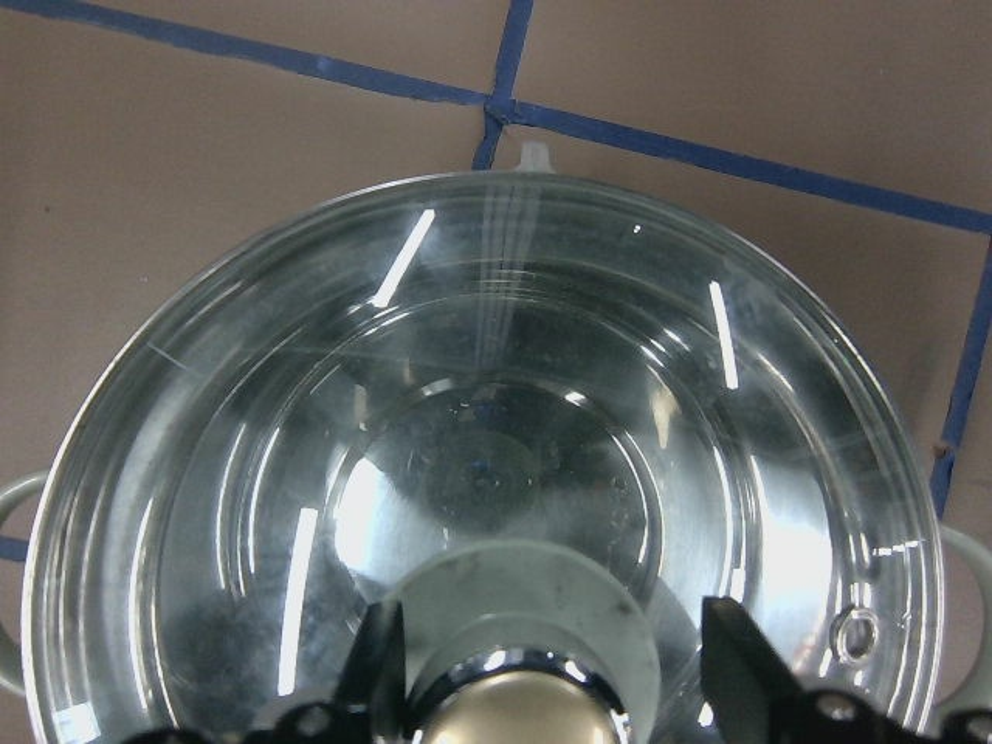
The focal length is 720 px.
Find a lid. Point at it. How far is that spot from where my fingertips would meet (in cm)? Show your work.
Where the fingertips would meet: at (552, 631), depth: about 16.0 cm
Lid: at (450, 363), depth: about 23.0 cm
Ahead = object depth - fingertip depth = 23.0 - 16.0 = 7.0 cm
Right of the fingertips: about -2.7 cm
Down from the fingertips: about -6.0 cm
Straight-line distance = sqrt(ahead^2 + right^2 + down^2) = sqrt(7.0^2 + (-2.7)^2 + (-6.0)^2) = 9.6 cm
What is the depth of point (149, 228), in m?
0.31
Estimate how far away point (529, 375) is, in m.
0.25
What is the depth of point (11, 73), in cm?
30.8
